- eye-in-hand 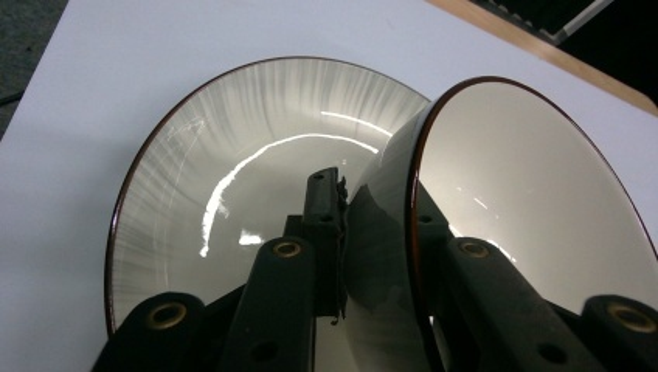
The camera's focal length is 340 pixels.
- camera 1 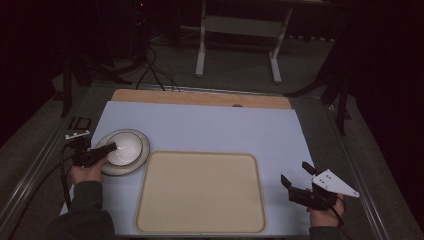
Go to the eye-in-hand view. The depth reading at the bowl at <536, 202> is 15.0 cm.
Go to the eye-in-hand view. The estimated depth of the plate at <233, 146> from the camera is 13.7 cm.
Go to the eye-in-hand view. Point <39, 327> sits 9.6 cm from the camera.
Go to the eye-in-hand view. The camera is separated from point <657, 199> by 34.8 cm.
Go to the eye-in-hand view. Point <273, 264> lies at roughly 6.6 cm from the camera.
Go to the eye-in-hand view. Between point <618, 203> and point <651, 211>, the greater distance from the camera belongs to point <651, 211>.
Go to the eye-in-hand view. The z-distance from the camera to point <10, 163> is 11.0 cm.
